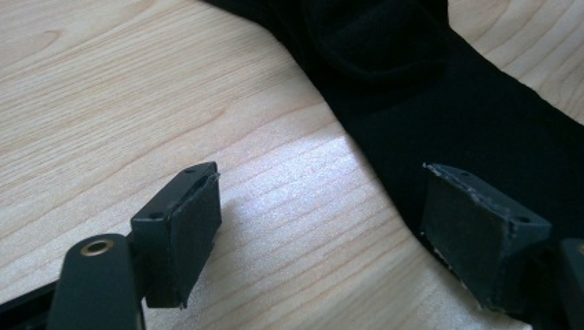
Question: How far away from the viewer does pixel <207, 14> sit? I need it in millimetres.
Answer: 162 millimetres

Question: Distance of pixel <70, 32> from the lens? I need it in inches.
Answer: 6.1 inches

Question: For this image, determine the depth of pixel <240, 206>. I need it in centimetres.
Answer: 10.7 centimetres

